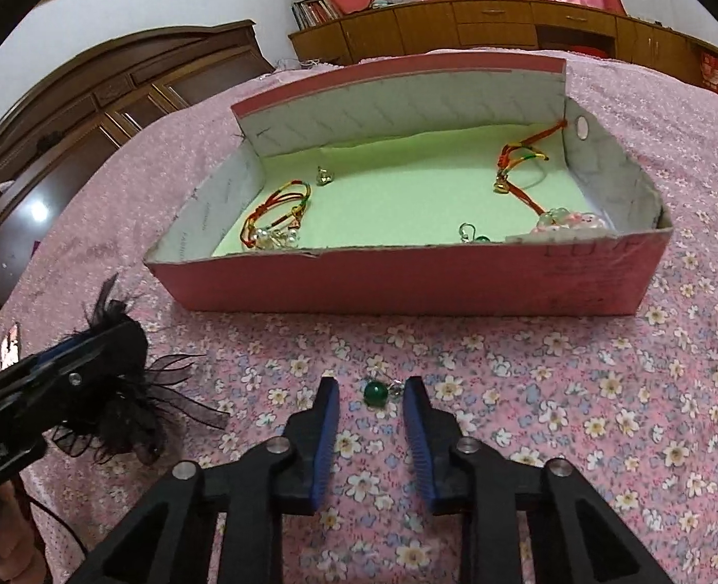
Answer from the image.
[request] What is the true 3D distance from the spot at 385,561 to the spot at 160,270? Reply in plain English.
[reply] Between the spot at 385,561 and the spot at 160,270, the distance is 18.2 cm.
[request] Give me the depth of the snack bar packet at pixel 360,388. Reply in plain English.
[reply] I can't spot any snack bar packet.
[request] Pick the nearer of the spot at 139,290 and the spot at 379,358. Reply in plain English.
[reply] Of the two, the spot at 139,290 and the spot at 379,358, the one nearest the camera is the spot at 379,358.
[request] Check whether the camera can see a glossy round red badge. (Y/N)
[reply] N.
